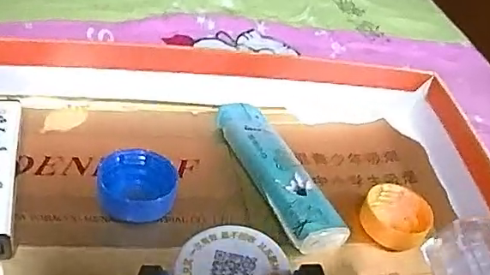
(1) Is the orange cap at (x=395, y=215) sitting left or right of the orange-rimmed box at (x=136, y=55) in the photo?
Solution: Right
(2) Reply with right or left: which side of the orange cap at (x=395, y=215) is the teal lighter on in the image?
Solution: Left
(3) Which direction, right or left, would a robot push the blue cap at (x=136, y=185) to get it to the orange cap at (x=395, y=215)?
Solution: Right
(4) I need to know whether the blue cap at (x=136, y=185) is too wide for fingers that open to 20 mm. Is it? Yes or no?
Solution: Yes
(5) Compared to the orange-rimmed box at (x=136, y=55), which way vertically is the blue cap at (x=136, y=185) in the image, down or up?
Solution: Down
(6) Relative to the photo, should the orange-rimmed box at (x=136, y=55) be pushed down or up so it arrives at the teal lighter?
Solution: Down
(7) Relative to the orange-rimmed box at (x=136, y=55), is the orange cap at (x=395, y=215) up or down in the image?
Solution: Down
